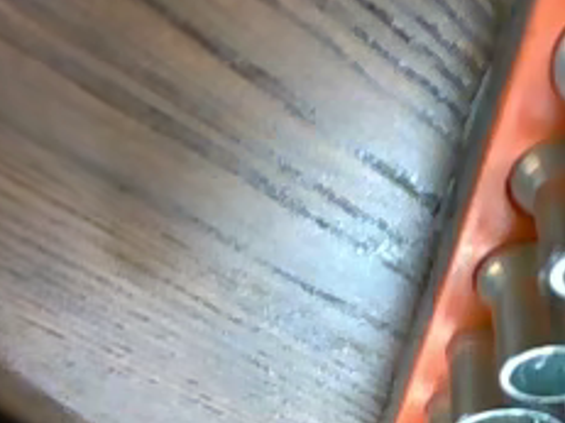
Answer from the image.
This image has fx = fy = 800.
So how far away from us is pixel [531, 196] in this picture? Roughly 61 millimetres
From this vantage point, how far off is pixel [505, 316]? Roughly 66 millimetres
Give me the range from the camera to pixel [421, 45]. Roughly 69 millimetres
